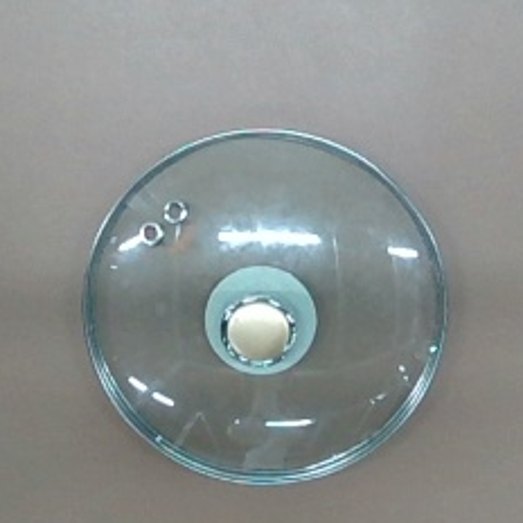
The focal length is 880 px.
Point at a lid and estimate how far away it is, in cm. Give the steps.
Pixel: (269, 280)
Edges: (84, 307), (445, 307)
Size in pixels = 445 - 84 = 361 px
Real size ≈ 23.9 cm
Depth = focal length · real size / size in pixels = 880 · 23.9 / 361 = 58.3 cm
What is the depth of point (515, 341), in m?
0.58
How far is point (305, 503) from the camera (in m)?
0.60
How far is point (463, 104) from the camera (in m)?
0.55
